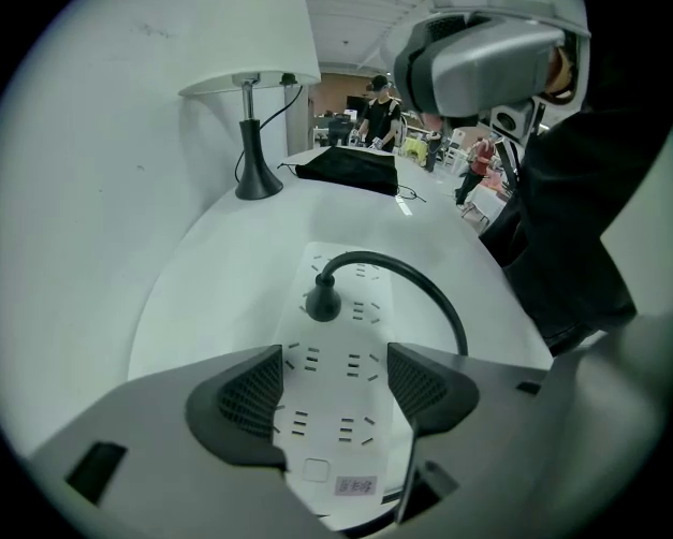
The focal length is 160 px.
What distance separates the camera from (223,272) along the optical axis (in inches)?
6.50

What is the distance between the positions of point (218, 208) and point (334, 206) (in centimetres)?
21.2

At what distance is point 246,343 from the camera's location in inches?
4.81

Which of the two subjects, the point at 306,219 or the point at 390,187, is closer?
the point at 306,219

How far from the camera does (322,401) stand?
90mm

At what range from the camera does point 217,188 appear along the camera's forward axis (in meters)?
0.261

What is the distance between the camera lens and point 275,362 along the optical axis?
7.8cm

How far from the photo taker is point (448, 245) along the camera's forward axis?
25.0cm

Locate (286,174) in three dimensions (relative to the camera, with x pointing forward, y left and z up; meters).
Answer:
(0.352, 0.123, 0.232)

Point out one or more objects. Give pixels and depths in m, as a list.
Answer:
- white power strip (338, 393): 0.094 m

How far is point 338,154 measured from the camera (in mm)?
459

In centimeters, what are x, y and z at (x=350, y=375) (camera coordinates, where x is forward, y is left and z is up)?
(11.0, -1.1, -8.1)

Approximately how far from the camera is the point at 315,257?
0.542ft

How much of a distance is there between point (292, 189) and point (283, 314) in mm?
271

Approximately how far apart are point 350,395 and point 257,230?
0.225 metres

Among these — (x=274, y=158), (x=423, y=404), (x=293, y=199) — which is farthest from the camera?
(x=274, y=158)

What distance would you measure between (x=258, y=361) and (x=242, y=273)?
0.131 meters

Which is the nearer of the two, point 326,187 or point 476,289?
point 476,289
